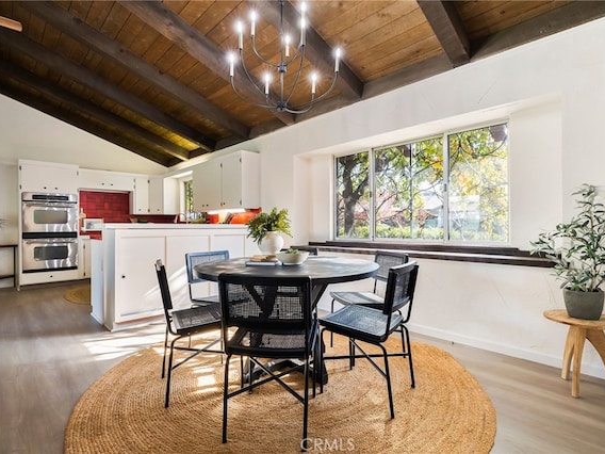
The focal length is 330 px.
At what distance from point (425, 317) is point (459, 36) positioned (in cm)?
247

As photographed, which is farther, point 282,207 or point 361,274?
point 282,207

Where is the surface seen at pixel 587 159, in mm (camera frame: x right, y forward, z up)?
(1987, 2328, 472)

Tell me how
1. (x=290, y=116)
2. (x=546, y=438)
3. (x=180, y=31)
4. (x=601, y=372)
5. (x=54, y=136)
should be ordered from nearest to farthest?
(x=546, y=438), (x=601, y=372), (x=180, y=31), (x=290, y=116), (x=54, y=136)

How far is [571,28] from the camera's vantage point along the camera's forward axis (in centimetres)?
235

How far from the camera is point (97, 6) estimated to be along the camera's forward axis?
3.49 metres

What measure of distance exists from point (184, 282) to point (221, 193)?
1.85m

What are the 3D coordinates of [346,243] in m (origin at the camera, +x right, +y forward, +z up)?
(0.58, 4.34, -0.22)

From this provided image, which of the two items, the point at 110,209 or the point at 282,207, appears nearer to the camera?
the point at 282,207

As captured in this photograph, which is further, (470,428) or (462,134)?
(462,134)

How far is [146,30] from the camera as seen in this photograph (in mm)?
3661

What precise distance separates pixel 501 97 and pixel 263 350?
266 centimetres

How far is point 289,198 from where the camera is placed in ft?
15.2

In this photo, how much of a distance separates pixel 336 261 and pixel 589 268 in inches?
67.5

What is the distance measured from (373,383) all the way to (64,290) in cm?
556

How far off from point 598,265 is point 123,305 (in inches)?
162

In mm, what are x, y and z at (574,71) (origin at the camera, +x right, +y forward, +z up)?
(1930, 2366, 1099)

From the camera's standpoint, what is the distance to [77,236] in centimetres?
618

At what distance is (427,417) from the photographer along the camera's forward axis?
1.84m

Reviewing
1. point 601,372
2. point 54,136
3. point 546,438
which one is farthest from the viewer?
point 54,136

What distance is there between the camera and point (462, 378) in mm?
2298

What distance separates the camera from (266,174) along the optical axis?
16.3 feet

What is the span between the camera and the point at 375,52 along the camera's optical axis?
320 centimetres
